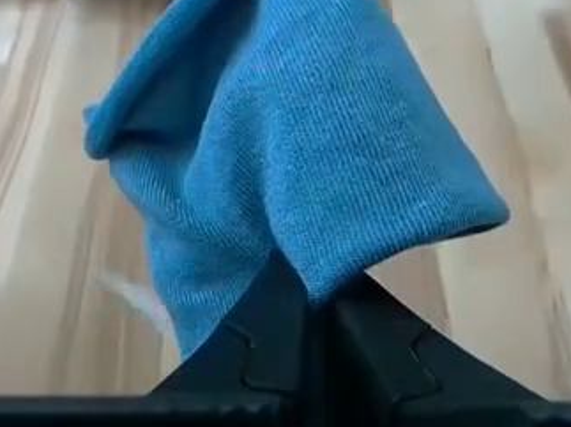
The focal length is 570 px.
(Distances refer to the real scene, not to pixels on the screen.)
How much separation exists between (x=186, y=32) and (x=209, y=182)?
0.029 m

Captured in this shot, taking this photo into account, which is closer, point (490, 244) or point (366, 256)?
point (366, 256)

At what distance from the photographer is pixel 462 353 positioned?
0.069 meters

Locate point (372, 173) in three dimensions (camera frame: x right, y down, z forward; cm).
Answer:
(1.3, -0.6, 8.8)

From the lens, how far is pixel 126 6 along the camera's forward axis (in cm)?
38.9

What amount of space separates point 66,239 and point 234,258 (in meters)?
0.215

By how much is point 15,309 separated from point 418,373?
264 millimetres

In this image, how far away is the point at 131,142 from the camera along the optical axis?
118 millimetres

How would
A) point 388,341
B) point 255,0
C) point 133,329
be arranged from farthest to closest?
point 133,329, point 255,0, point 388,341

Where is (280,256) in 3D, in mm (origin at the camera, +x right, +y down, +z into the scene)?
(-1, 8, 104)

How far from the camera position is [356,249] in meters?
0.085

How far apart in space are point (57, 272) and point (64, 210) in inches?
1.46

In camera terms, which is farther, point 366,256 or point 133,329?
point 133,329

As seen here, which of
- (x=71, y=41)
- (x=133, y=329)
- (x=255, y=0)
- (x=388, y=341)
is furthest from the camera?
(x=71, y=41)

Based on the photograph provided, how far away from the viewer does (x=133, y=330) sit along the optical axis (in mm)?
268

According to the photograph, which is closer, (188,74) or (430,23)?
(188,74)

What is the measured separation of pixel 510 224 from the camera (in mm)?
275

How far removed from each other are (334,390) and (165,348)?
19.4 centimetres

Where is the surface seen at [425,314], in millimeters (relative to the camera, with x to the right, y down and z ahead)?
(61, 45, 258)

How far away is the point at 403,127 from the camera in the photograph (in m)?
0.090

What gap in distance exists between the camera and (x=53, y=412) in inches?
1.38

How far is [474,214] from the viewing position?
86 mm
